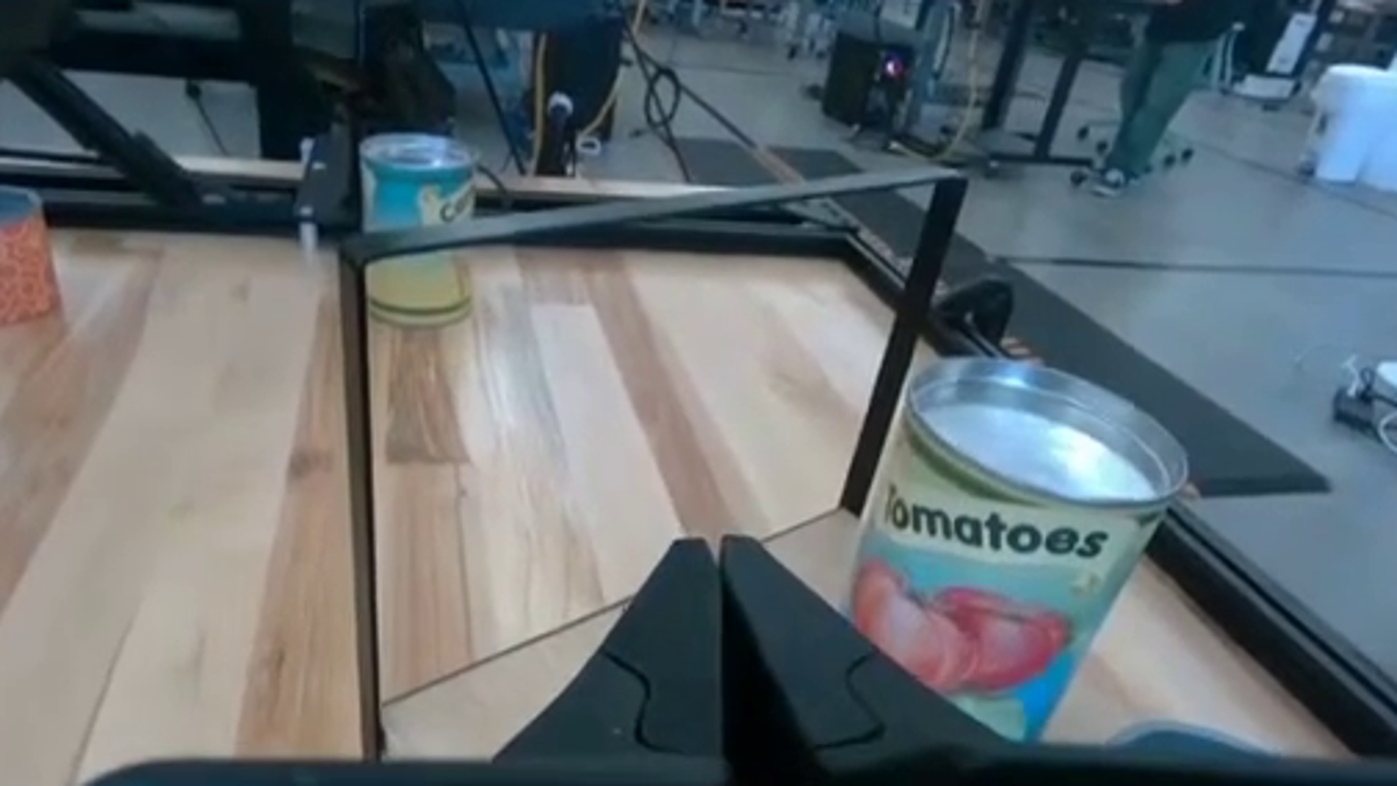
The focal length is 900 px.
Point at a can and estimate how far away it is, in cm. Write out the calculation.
Location: (1030, 480)
Opposite edges: (881, 463), (1117, 597)
Span in the image = sqrt((1117 - 881)^2 + (597 - 463)^2) = 271 px
Real span ≈ 6.3 cm
Depth = focal length * real span / span in the image = 900 * 6.3 / 271 = 20.9 cm
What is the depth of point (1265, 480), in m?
2.304
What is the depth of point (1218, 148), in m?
5.174
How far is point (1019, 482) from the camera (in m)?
0.198
